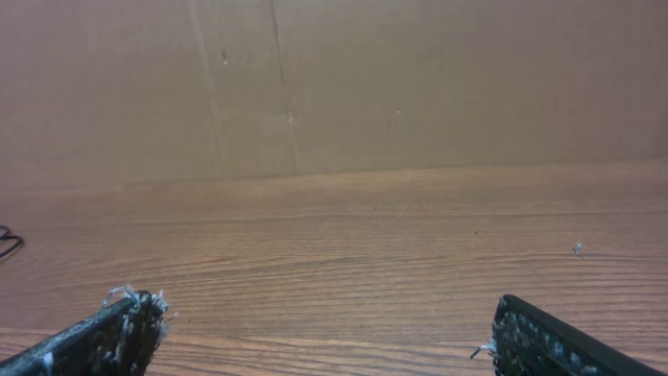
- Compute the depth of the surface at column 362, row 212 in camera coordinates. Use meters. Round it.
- roughly 0.50 m
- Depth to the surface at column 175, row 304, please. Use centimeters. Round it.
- roughly 37 cm
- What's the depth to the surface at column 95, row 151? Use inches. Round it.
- roughly 28 in
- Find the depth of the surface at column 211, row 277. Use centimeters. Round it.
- roughly 41 cm
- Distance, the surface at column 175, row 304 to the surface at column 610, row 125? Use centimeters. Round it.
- roughly 69 cm
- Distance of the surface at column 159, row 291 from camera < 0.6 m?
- yes
